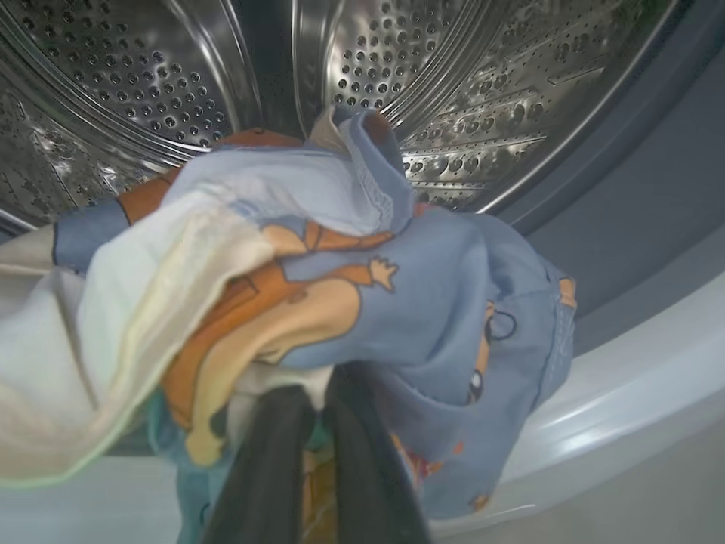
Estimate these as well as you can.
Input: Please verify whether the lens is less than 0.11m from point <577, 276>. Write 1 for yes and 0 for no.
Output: 0
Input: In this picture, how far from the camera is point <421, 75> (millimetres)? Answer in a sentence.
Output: The camera is separated from point <421, 75> by 391mm.
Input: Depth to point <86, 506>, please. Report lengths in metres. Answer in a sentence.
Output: Point <86, 506> has a depth from the camera of 0.144m.
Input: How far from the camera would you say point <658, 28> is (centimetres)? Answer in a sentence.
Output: The camera sees point <658, 28> at a depth of 13.9cm.
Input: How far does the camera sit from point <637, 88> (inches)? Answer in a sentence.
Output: In this image, the depth of point <637, 88> is roughly 5.8in.
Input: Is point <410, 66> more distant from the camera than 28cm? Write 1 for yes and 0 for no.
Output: 1
